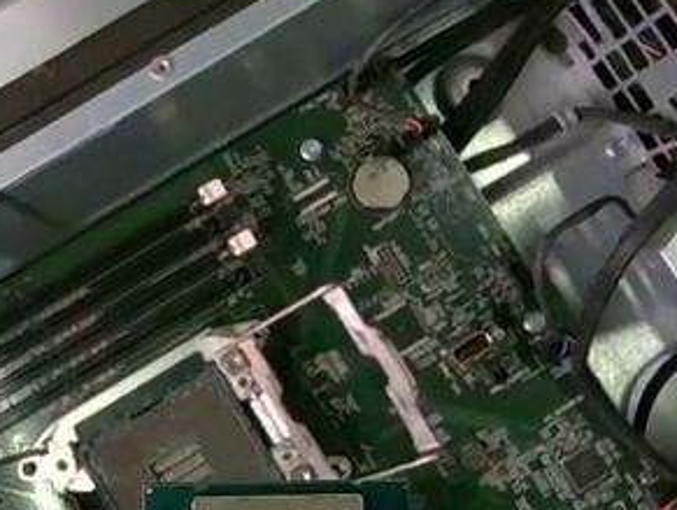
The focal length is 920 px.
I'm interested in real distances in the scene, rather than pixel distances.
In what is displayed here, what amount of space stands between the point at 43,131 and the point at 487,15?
22.4 centimetres

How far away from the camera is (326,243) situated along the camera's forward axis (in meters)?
0.338

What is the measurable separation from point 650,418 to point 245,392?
14.9 centimetres

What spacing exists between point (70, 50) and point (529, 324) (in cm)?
21.0

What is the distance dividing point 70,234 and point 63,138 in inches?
5.74

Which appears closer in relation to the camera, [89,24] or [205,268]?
[205,268]

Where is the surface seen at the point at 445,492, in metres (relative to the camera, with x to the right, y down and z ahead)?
(0.036, 0.083, 0.336)

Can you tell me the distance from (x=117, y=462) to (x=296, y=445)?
0.064 meters

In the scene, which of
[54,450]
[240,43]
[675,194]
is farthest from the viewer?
[54,450]

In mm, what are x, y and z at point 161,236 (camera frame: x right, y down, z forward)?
(-64, -7, 329)

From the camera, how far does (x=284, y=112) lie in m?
0.337

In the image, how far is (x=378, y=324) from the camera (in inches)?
13.27

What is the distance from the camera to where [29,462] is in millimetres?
320

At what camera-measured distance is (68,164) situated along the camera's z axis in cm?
24.0

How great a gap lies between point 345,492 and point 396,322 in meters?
0.180

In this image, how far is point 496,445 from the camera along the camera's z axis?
1.111ft

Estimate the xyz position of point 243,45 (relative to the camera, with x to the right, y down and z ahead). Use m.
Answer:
(-0.020, -0.044, 0.190)

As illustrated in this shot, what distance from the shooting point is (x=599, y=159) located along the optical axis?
363 mm

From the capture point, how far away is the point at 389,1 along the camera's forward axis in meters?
0.271

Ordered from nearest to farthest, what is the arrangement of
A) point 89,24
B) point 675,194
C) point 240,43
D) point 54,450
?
1. point 240,43
2. point 675,194
3. point 54,450
4. point 89,24

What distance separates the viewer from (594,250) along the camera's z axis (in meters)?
0.360

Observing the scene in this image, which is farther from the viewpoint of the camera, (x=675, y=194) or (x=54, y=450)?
(x=54, y=450)
